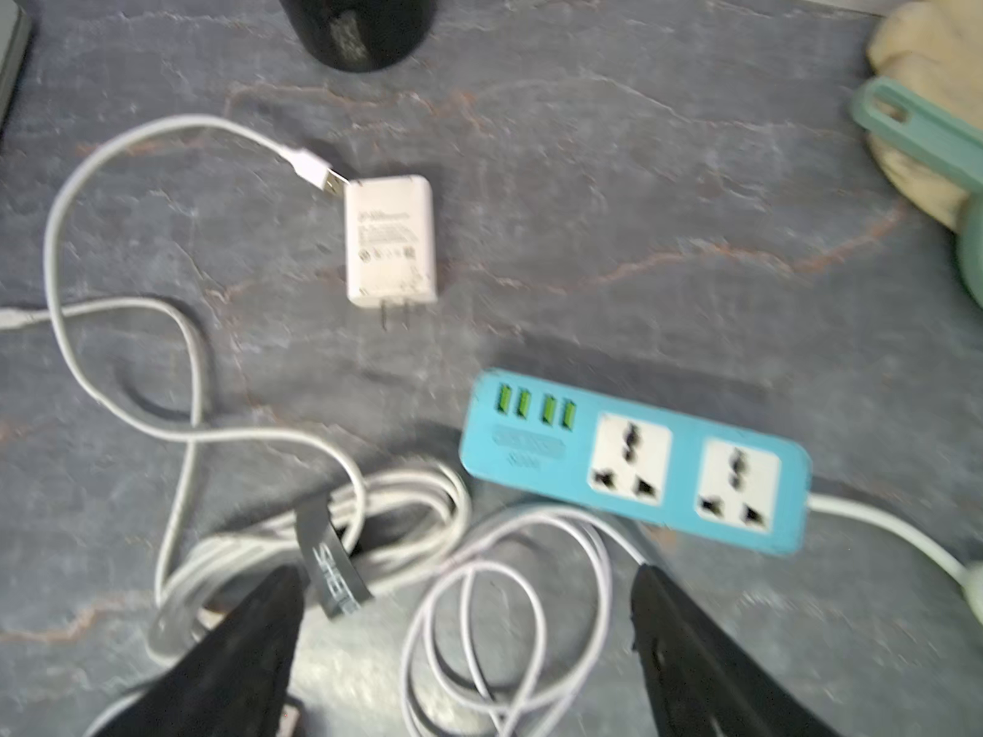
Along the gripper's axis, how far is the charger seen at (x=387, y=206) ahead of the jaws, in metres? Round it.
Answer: 0.17 m.
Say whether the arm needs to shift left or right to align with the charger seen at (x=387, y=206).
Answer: Left.
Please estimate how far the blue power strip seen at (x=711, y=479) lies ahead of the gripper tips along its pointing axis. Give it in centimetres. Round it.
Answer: 9 cm.
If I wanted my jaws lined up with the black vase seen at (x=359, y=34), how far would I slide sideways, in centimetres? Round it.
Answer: 6 cm to the left.
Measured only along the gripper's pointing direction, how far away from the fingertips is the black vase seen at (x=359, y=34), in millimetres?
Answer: 217 mm.
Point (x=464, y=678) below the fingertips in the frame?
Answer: Yes.
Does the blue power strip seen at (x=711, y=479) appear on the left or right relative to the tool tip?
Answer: Right.
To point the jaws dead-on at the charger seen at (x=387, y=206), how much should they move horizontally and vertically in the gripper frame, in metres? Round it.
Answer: 0.04 m to the left; 0.06 m up.
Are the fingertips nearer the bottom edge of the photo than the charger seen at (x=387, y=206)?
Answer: Yes.
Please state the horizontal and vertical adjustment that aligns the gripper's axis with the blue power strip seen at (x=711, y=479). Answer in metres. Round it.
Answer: 0.11 m to the right; 0.04 m down.
